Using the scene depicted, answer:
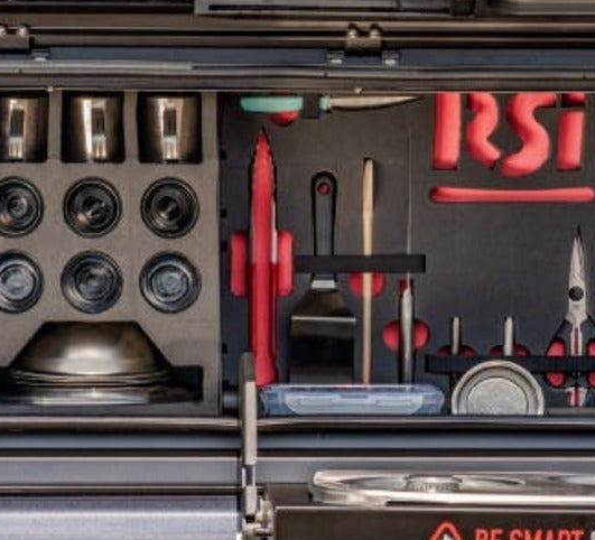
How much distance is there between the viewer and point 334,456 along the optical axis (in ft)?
9.79

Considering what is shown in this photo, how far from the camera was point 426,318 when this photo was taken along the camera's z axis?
376cm

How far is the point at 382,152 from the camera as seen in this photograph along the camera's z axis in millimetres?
3771

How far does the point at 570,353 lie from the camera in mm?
3711

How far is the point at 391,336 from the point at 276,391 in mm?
419

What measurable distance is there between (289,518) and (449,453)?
1.74 feet

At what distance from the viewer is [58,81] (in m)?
3.37

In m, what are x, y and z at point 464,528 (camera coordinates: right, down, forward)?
(0.24, 0.37, 2.57)

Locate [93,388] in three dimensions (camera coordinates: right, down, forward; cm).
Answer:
(-39, 22, 344)

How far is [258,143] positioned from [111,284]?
1.47ft

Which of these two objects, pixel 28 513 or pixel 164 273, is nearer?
pixel 28 513

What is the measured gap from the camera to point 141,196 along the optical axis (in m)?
3.57

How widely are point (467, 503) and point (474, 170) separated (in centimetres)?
128

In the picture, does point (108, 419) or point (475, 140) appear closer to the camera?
point (108, 419)

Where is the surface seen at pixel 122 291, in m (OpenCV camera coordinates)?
(-0.34, 0.04, 3.53)

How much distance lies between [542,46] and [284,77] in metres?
0.49

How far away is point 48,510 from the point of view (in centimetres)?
286

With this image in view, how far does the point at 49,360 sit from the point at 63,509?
0.67 meters

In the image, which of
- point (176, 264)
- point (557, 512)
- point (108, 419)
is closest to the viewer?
point (557, 512)

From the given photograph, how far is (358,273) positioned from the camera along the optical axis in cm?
373

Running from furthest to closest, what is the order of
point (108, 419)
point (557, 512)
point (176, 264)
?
point (176, 264) > point (108, 419) > point (557, 512)

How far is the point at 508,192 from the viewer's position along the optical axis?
3.72m
